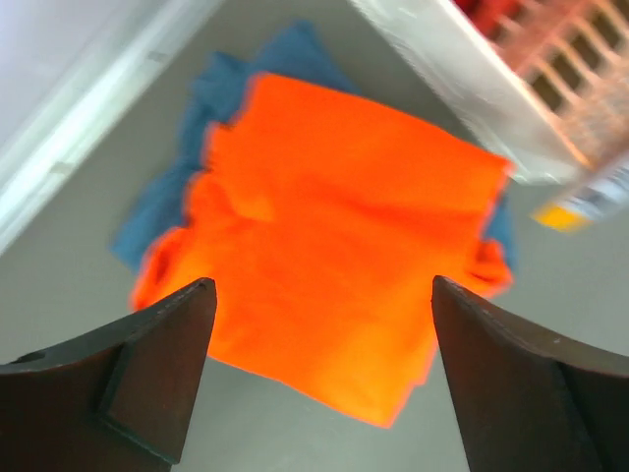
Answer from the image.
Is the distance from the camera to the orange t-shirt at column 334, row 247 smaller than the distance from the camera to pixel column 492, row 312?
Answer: no
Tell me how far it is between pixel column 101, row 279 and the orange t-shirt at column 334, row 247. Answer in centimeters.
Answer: About 19.5 cm, straight-line.
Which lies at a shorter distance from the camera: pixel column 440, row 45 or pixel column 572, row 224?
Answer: The closer one is pixel column 572, row 224.
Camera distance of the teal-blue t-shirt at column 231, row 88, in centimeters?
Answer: It's roughly 27.1 cm from the lens.
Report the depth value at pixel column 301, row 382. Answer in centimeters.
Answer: I'd say 26.2 cm.
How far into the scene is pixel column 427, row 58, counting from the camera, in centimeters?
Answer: Pixel column 427, row 58 sits about 27.7 cm away.
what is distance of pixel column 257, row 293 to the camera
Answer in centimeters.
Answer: 25.4 cm from the camera.
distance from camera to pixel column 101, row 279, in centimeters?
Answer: 30.7 cm, roughly.
